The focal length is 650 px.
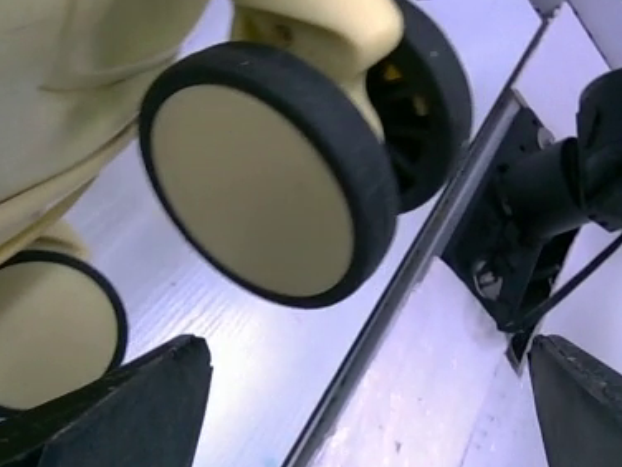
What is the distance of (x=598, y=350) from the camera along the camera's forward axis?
514mm

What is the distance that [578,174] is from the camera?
0.412 metres

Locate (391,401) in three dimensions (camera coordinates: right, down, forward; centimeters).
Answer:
(4.5, 9.5, 35.8)

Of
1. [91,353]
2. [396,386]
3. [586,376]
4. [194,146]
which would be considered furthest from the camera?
[396,386]

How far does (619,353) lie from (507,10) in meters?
0.327

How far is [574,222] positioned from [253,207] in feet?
1.177

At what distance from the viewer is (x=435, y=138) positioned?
0.587ft

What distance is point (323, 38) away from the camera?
138mm

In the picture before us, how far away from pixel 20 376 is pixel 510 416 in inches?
11.99

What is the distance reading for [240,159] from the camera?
13.7cm

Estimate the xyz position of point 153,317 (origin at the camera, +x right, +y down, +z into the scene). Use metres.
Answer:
(-0.068, 0.037, 0.293)

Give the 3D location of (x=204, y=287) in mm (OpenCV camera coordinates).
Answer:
(-49, 26, 313)

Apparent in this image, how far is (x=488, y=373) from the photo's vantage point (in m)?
0.418

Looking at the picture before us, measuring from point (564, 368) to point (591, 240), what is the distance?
1.584ft

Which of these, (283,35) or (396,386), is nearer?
(283,35)

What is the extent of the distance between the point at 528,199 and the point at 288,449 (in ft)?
0.820

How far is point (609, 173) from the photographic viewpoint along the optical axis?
384 mm

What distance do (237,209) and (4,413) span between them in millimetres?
151

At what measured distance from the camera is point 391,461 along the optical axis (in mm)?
344

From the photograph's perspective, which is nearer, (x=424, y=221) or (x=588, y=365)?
(x=588, y=365)

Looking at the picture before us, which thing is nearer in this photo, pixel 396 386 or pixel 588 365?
pixel 588 365

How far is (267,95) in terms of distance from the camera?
12.6 centimetres

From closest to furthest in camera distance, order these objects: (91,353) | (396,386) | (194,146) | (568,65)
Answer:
(194,146), (91,353), (396,386), (568,65)
